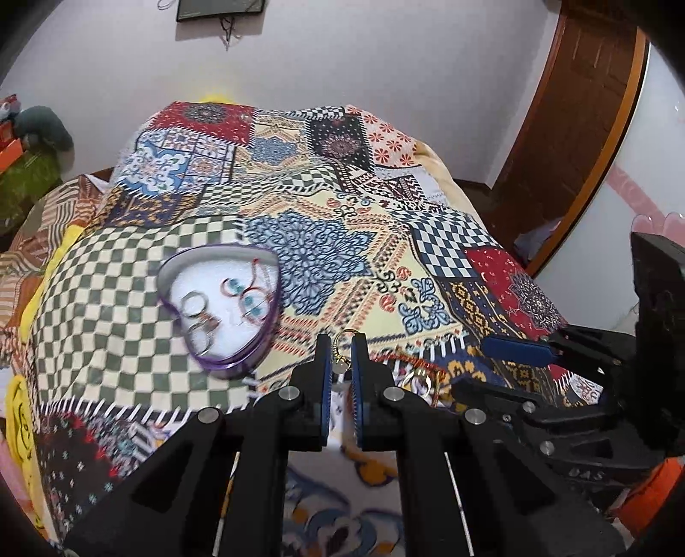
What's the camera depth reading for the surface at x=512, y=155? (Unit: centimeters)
159.0 centimeters
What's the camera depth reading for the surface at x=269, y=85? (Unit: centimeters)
101.1 centimeters
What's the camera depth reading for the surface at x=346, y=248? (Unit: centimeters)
24.7 centimeters
